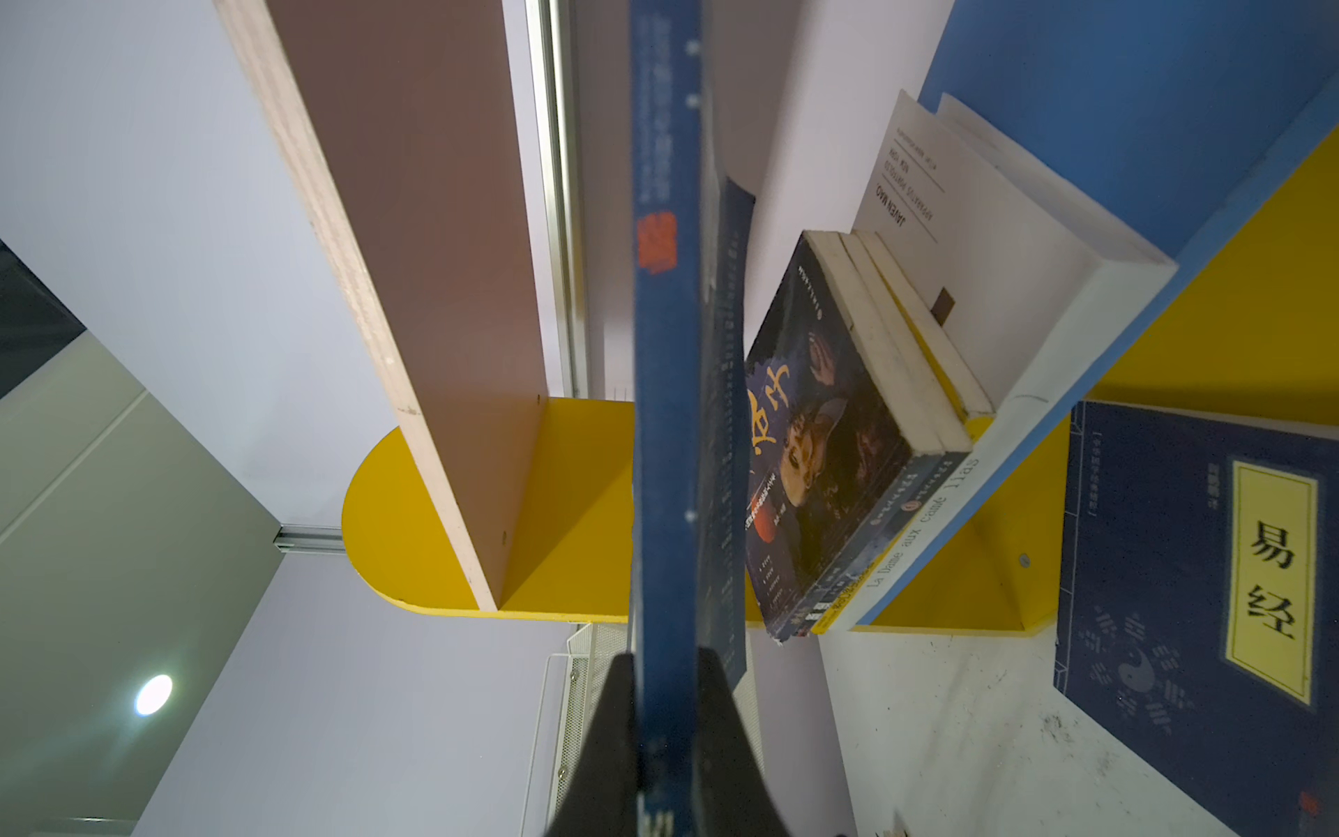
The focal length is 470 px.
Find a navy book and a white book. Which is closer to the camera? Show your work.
Navy book: at (1197, 637), depth ≈ 23.8 cm
White book: at (992, 234), depth ≈ 18.8 cm
Comparison: 18.8 < 23.8
Closer to the camera: white book
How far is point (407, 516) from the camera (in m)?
0.37
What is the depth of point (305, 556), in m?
0.83
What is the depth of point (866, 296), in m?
0.23
